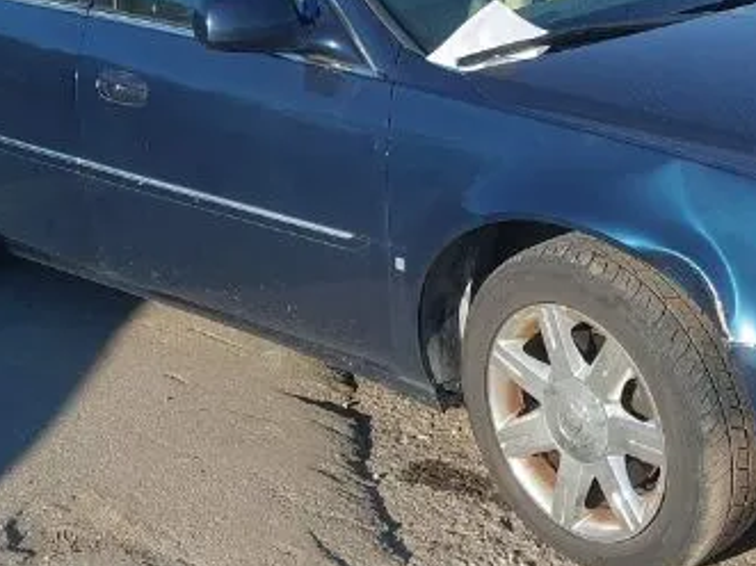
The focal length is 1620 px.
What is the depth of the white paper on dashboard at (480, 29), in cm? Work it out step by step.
Endpoints: (428, 54), (547, 34)
Real size ≈ 29.5 cm
Apparent size = sqrt((547 - 428)^2 + (54 - 34)^2) = 121 px
Distance from the camera = focal length * real size / apparent size = 1620 * 29.5 / 121 = 395.0 cm
